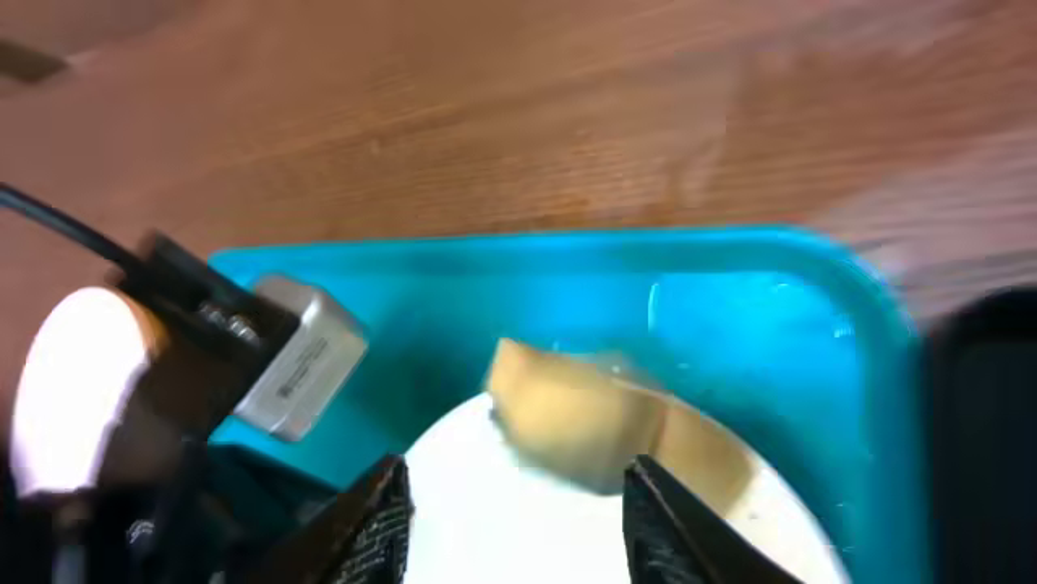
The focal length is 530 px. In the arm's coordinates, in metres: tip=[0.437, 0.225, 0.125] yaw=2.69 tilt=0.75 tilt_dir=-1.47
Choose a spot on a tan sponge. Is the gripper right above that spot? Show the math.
Tan sponge: pixel (567, 425)
Where the gripper would land: (634, 443)
Error right in the picture ~ -0.021 m
Error up in the picture ~ 0.005 m
Picture right, in the arm's axes = (cos(yaw), sin(yaw)) = (cos(2.69), sin(2.69)) = (-0.900, 0.436)
Picture up, in the arm's axes = (-sin(yaw), cos(yaw)) = (-0.436, -0.900)
Move = error right * picture right + error up * picture up = -0.021 * (-0.900, 0.436) + 0.005 * (-0.436, -0.900) = (0.017, -0.014) m
Goal = tip + move = (0.437, 0.225) + (0.017, -0.014) = (0.454, 0.211) m
Distance to move = sqrt(0.017**2 + (-0.014)**2) = 0.022 m
Lined up (within 0.02 m)? 0.022 >= 0.02, so no
